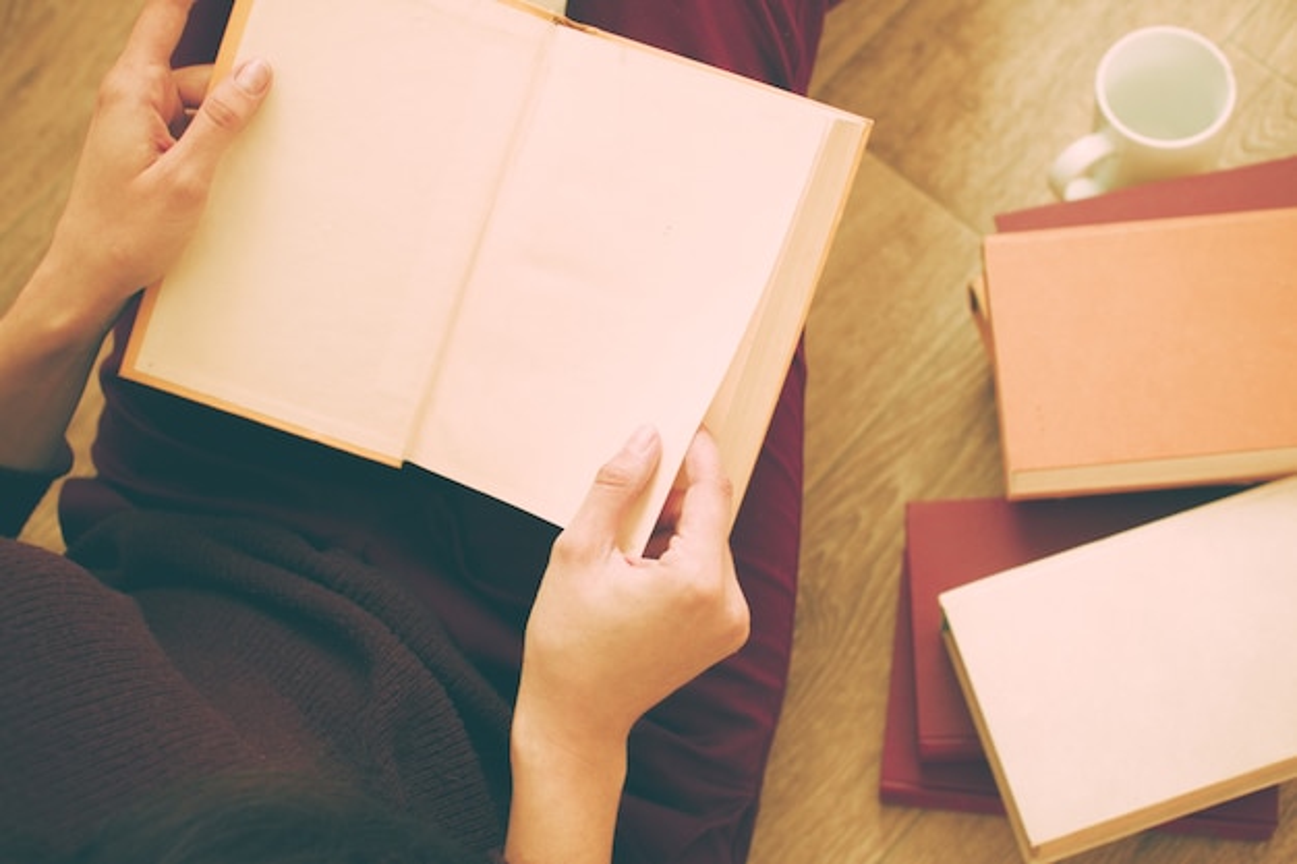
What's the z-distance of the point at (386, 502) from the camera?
75.2 centimetres
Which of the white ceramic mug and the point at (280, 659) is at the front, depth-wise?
the point at (280, 659)
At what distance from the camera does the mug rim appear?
86.5 centimetres
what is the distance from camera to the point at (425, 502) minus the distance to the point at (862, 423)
-19.1 centimetres
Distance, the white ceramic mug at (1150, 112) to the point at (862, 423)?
23.5 centimetres
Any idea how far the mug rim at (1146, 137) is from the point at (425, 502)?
43.2 centimetres
